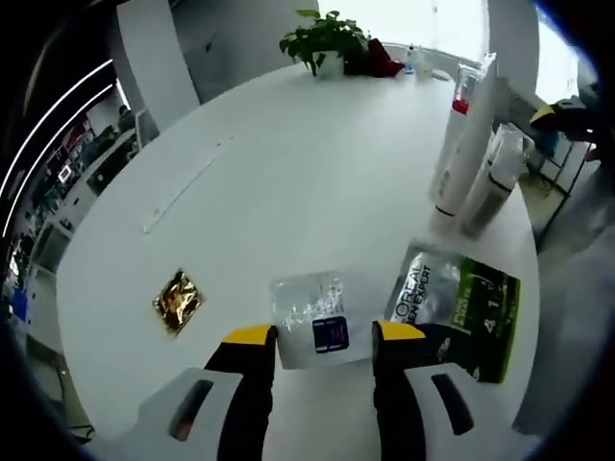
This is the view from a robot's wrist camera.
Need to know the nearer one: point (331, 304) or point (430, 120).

point (331, 304)

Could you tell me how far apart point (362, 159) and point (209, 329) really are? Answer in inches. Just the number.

11.7

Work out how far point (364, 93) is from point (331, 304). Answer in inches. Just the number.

23.8

